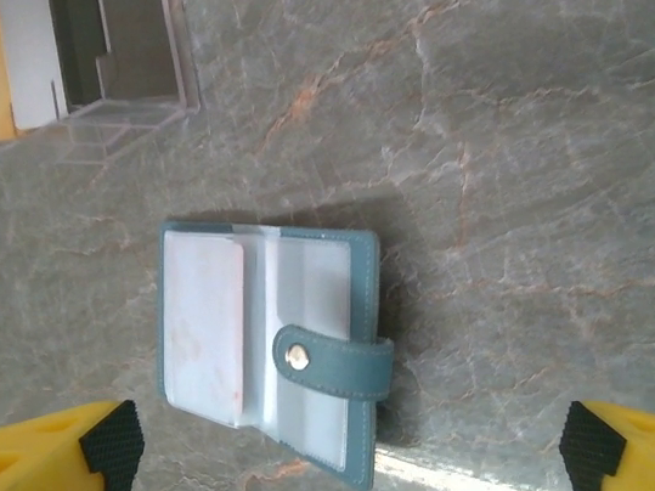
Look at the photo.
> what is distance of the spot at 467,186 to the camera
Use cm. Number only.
18.2
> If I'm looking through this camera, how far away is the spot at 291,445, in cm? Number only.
21.9
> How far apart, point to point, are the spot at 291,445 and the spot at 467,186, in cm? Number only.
14.0
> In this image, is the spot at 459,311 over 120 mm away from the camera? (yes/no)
yes
